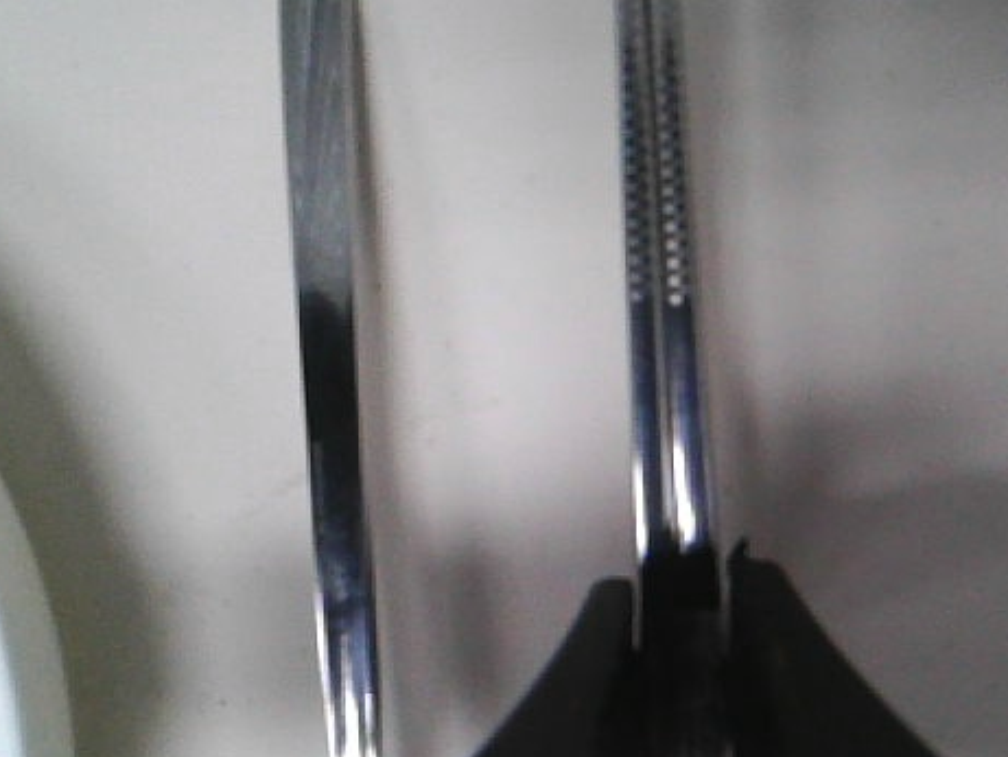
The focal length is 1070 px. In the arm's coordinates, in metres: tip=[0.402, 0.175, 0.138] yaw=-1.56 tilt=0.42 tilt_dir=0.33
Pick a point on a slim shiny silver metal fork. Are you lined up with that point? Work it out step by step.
Slim shiny silver metal fork: pixel (320, 60)
Where the gripper would land: (700, 642)
Offset right in the picture ≈ -0.048 m
Offset up in the picture ≈ 0.073 m
Picture right, in the arm's axes = (cos(yaw), sin(yaw)) = (cos(-1.56), sin(-1.56)) = (0.011, -1.000)
Picture up, in the arm's axes = (-sin(yaw), cos(yaw)) = (1.000, 0.011)
Move = offset right × picture right + offset up × picture up = -0.048 × (0.011, -1.000) + 0.073 × (1.000, 0.011) = (0.072, 0.049) m
Goal = tip + move = (0.402, 0.175) + (0.072, 0.049) = (0.474, 0.224) m
Distance to move = √(0.072² + 0.049²) = 0.087 m
Lined up (within 0.02 m)? 0.087 ≥ 0.02, so no
